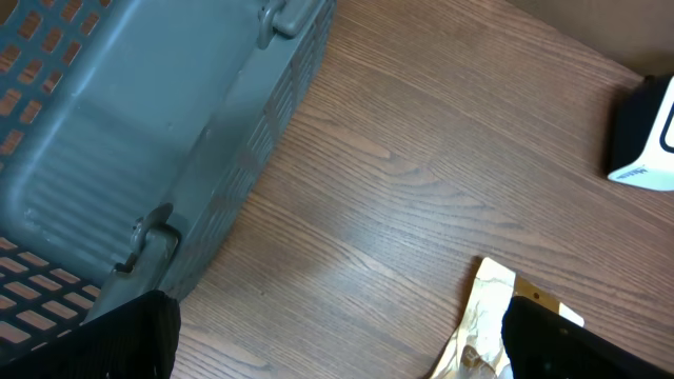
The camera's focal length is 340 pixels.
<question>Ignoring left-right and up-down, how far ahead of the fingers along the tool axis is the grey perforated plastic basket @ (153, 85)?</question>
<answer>About 0.334 m along the axis.</answer>
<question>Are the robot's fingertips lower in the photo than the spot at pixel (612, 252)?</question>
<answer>Yes.</answer>
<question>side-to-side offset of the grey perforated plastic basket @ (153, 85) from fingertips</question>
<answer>It comes to 0.213 m left.</answer>
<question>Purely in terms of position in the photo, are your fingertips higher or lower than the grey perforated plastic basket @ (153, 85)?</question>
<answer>In the photo, the fingertips appear lower than the grey perforated plastic basket @ (153, 85).</answer>
